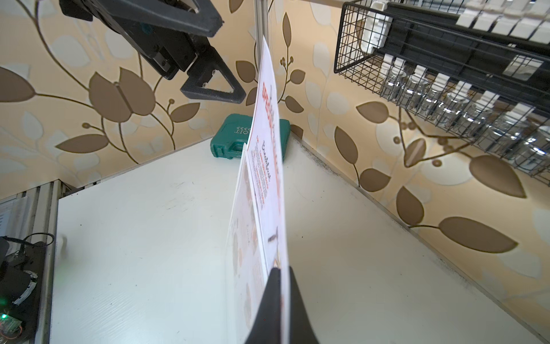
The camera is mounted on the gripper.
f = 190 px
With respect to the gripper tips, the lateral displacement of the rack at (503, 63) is 0.199 metres right.
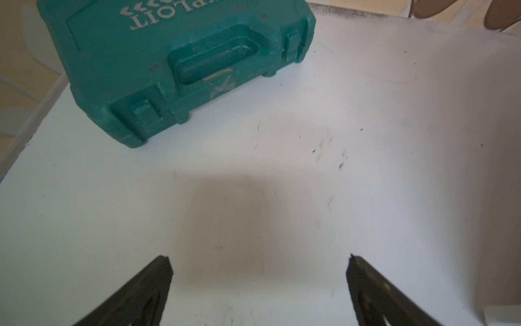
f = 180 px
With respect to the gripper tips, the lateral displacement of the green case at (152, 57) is 0.094 metres left.
